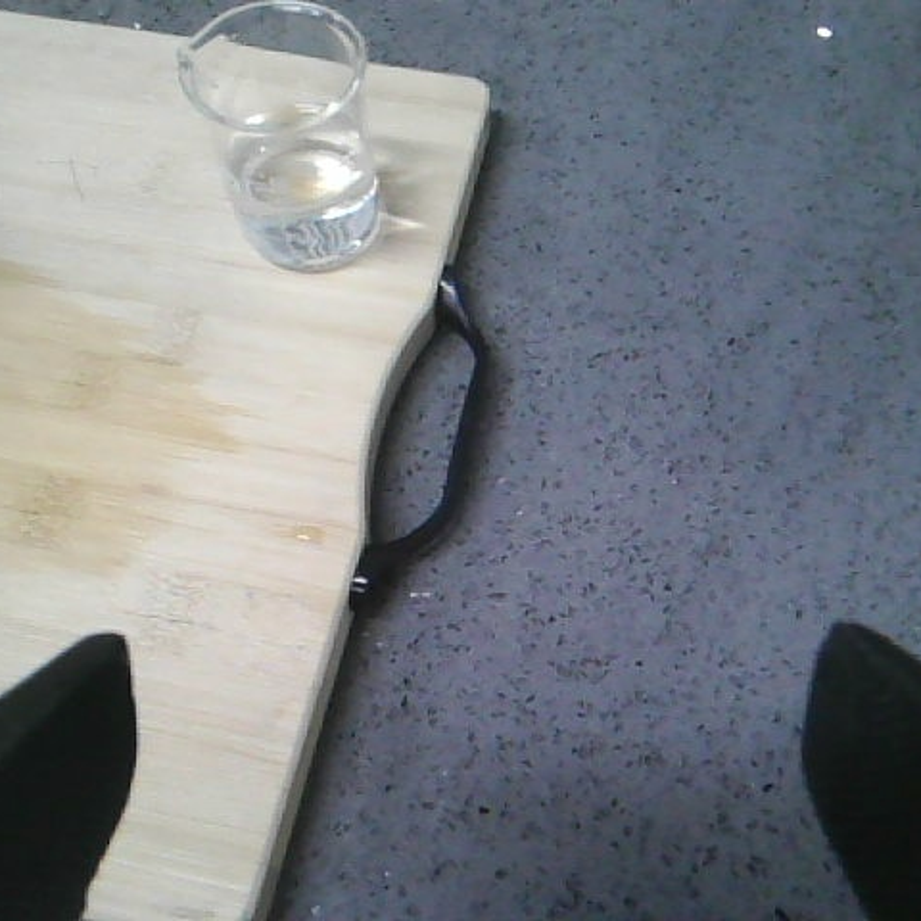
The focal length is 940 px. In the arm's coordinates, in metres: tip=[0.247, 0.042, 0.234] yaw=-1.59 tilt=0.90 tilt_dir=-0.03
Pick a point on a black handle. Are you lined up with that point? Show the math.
Black handle: at (384, 557)
Spot straight below the gripper: (485, 847)
Offset right in the image: about -0.025 m
Offset up in the image: about 0.069 m
Image right, in the arm's axes = (cos(yaw), sin(yaw)) = (cos(-1.59), sin(-1.59)) = (-0.019, -1.000)
Image up, in the arm's axes = (-sin(yaw), cos(yaw)) = (1.000, -0.019)
Move = offset right * image right + offset up * image up = -0.025 * (-0.019, -1.000) + 0.069 * (1.000, -0.019) = (0.069, 0.024) m
New position = tip + move = (0.247, 0.042) + (0.069, 0.024) = (0.316, 0.066) m
Length of the move = sqrt(0.069^2 + 0.024^2) = 0.073 m
Lined up (within 0.02 m)? 0.073 >= 0.02, so no
